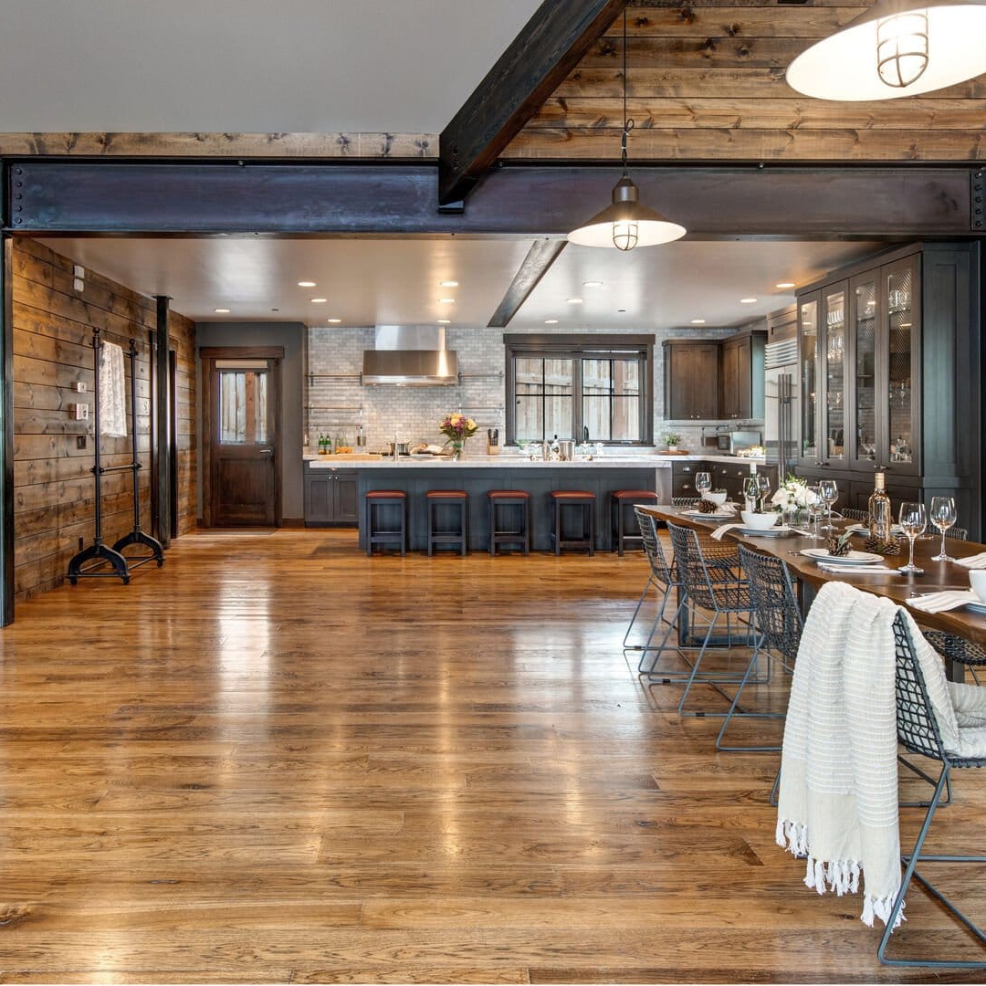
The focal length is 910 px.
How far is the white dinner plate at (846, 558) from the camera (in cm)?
298.4
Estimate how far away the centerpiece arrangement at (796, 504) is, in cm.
393.6
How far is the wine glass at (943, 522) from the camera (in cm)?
283.2
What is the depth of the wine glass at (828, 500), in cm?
380.8
